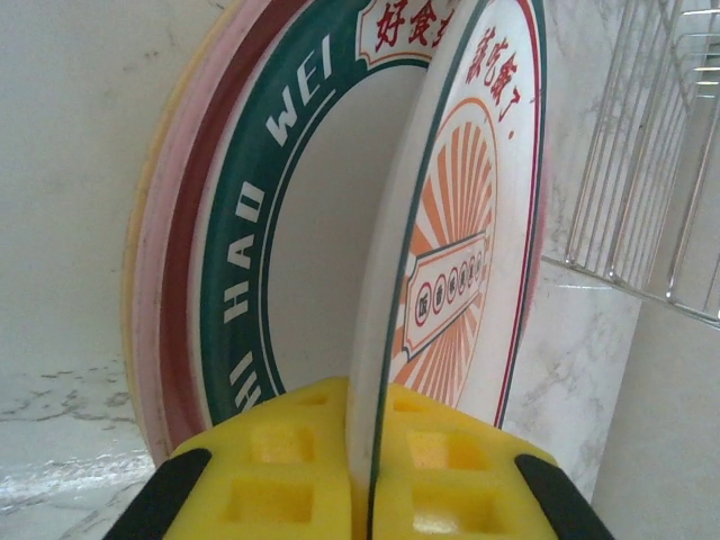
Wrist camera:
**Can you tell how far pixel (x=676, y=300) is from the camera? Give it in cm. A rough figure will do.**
62 cm

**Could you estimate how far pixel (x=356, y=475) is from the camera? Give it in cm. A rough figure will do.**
6 cm

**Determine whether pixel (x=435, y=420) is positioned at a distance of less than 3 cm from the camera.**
No

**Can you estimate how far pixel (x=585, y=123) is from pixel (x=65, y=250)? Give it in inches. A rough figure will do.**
13 in

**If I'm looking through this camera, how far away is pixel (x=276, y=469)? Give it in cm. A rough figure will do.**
6 cm

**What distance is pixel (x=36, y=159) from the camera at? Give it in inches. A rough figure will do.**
4 in

